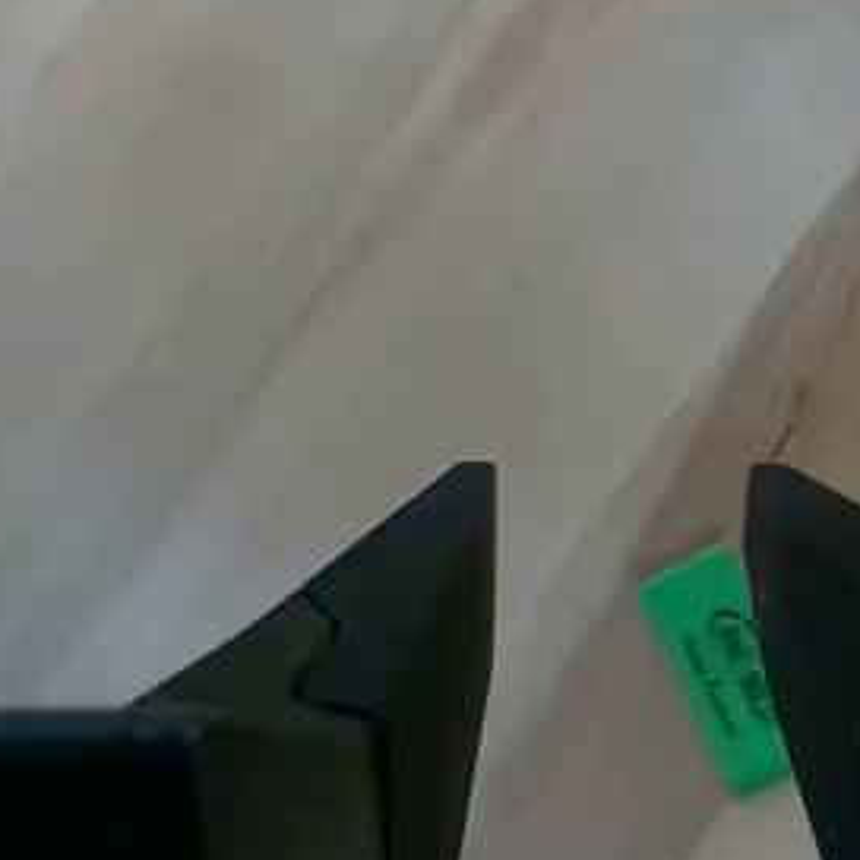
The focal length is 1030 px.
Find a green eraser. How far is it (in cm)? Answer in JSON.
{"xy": [719, 665], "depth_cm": 19.5}
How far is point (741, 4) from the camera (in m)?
0.20
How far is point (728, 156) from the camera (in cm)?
19.8
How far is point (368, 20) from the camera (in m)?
0.19
